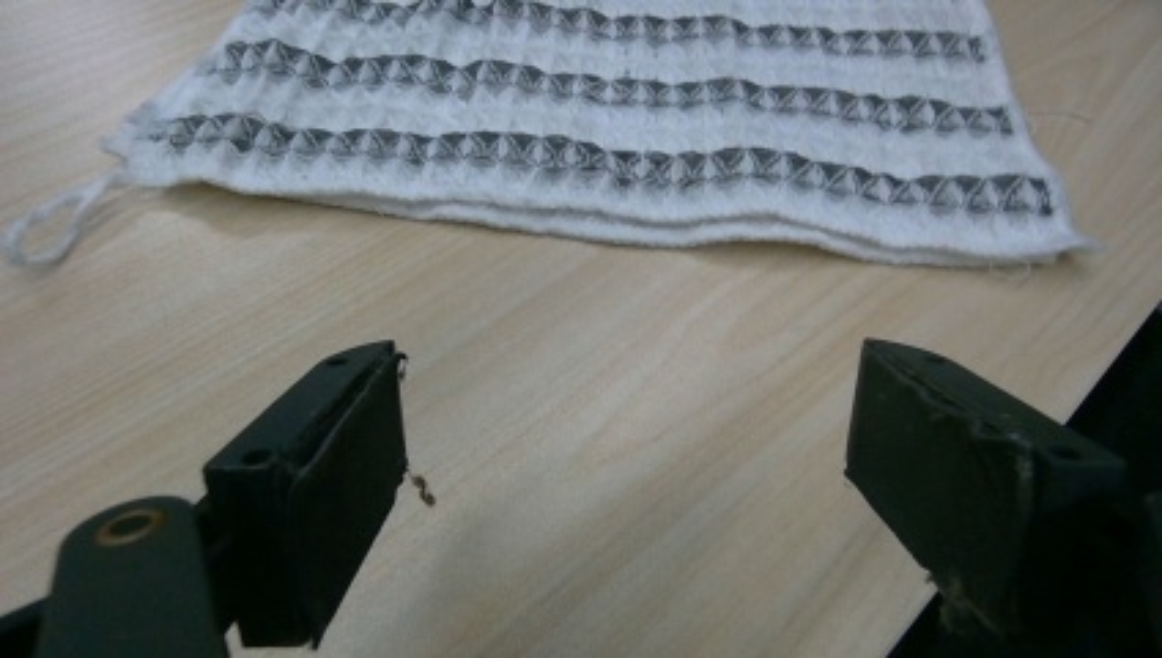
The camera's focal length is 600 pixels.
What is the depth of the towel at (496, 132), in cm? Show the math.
Actual size ≈ 28.5 cm
Opposite edges: (116, 132), (1026, 132)
Apparent size = 1026 - 116 = 910 px
Depth = focal length × actual size / apparent size = 600 × 28.5 / 910 = 18.8 cm
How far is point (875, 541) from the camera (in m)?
0.124
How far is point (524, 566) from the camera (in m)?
0.119
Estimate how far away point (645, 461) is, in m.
0.131
